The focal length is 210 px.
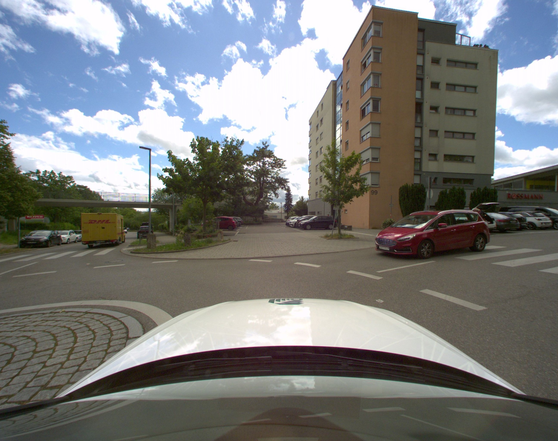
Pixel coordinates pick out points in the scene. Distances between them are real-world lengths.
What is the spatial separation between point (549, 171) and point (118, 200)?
60497mm

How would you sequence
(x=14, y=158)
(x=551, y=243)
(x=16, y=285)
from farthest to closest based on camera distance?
(x=14, y=158)
(x=551, y=243)
(x=16, y=285)

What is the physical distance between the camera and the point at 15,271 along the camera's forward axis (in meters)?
7.90

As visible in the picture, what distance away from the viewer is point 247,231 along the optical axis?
22.3 meters

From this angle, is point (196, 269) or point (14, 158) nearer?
point (196, 269)

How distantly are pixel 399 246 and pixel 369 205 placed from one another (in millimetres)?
17009

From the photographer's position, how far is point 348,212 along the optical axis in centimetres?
2830

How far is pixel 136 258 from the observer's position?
1023 cm

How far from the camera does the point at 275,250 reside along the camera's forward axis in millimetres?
10169

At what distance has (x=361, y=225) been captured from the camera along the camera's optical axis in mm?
24743

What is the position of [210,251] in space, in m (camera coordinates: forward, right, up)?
(10.89, -3.78, -1.65)

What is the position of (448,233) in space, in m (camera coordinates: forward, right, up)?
(7.56, 6.02, -0.52)

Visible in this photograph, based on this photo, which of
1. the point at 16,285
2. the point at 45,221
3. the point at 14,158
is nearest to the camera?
the point at 16,285

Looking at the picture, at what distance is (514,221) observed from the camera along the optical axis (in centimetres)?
1425

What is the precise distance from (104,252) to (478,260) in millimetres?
18313

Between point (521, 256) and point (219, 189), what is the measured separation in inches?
707

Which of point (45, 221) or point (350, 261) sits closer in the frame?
point (350, 261)

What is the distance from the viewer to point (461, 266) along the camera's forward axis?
5862mm

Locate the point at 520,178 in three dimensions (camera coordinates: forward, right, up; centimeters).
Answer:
(3076, 3505, 596)

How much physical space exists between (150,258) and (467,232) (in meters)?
13.5

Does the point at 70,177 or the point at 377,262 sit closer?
the point at 377,262

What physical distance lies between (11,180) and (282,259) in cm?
2009

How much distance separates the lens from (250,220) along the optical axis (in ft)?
130
